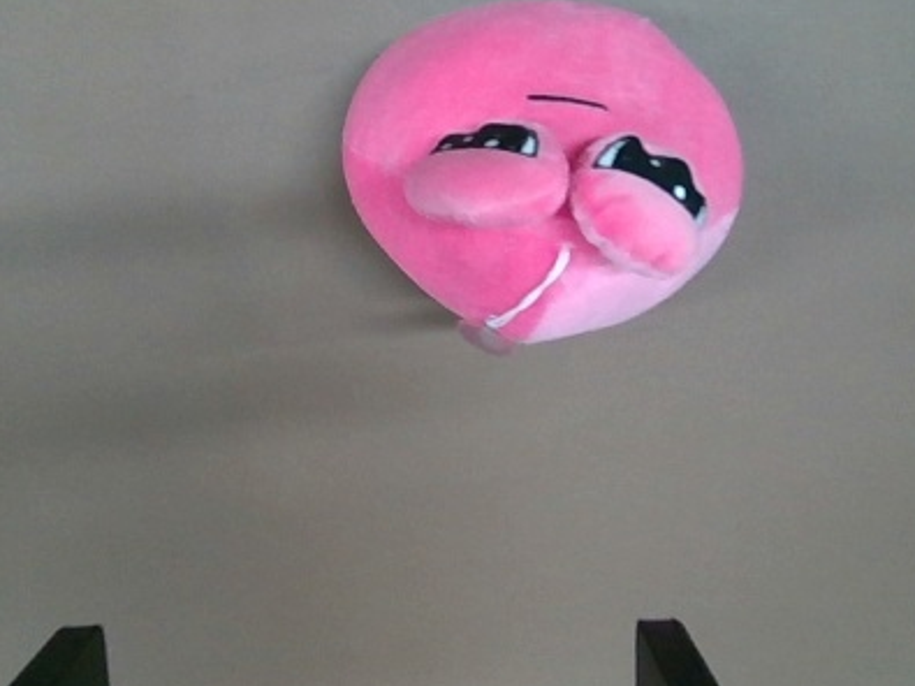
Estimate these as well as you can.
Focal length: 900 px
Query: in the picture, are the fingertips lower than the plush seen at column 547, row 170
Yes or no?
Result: Yes
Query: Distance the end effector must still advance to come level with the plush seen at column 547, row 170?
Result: 16.3 cm
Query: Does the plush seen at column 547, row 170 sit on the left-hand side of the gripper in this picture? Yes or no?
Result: No
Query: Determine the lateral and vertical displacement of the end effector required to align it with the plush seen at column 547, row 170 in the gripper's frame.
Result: 5.3 cm to the right; 9.1 cm up
